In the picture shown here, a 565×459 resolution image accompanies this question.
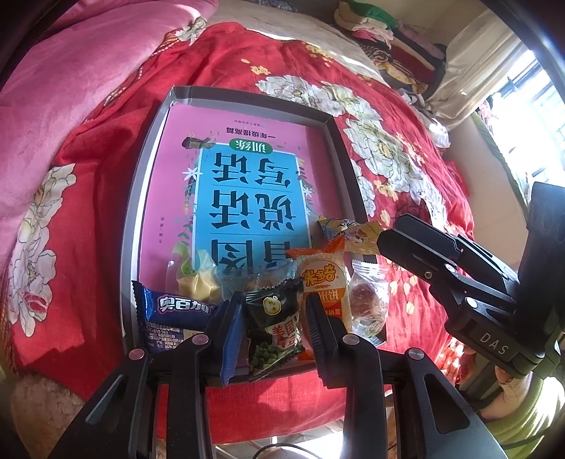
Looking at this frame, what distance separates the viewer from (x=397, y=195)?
0.302m

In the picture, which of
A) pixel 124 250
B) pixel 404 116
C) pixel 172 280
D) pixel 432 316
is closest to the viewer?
pixel 124 250

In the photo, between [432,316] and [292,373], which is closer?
[292,373]

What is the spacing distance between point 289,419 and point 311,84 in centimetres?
52.3

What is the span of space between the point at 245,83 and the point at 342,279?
320 millimetres

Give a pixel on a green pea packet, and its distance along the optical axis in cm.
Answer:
(273,328), 10.6 cm

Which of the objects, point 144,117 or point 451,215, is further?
point 451,215

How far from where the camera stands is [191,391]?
0.166ft

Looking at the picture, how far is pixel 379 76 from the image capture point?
2.130ft

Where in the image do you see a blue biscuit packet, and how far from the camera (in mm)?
(166, 314), 115 mm

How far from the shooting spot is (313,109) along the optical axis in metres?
0.262

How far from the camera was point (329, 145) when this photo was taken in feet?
0.895

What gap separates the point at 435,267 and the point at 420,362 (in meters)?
0.066

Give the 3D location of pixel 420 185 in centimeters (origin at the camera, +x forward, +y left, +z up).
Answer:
(32.2, -25.7, 10.2)

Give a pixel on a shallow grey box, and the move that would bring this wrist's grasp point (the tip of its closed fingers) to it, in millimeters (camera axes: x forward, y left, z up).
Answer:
(247,97), offset (103, 39, 220)

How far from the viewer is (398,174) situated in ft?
1.056

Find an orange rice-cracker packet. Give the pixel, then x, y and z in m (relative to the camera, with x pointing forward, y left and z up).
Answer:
(322, 285), at (0.157, -0.033, -0.032)

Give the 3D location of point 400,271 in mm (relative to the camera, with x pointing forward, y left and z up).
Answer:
(257, -164, -40)

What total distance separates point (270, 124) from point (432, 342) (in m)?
0.390

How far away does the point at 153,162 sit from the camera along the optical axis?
0.607ft

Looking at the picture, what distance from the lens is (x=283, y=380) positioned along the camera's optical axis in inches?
6.60

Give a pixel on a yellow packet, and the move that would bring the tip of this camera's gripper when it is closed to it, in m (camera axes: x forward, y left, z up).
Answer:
(357,232), offset (0.026, -0.059, 0.042)
